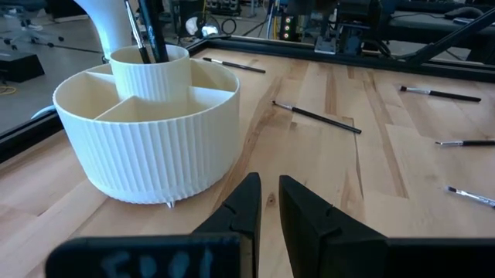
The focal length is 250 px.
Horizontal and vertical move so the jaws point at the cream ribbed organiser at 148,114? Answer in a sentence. To aim the arm at the cream ribbed organiser, jog it 9.1 centimetres to the left and 0.7 centimetres up.
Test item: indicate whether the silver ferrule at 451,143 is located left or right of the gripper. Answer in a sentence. The lateral correction needed for the silver ferrule at 451,143 is to the right.
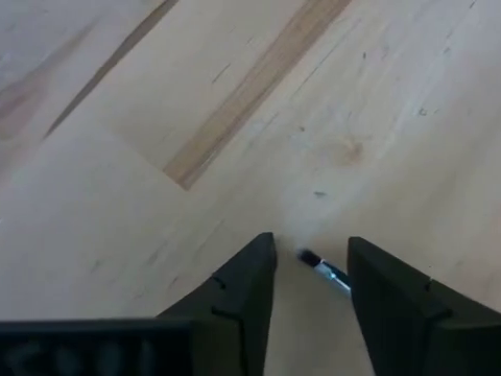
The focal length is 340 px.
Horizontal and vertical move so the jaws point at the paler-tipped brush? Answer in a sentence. To aim the arm at the paler-tipped brush, jog it 0.4 centimetres to the right and 0.4 centimetres down.
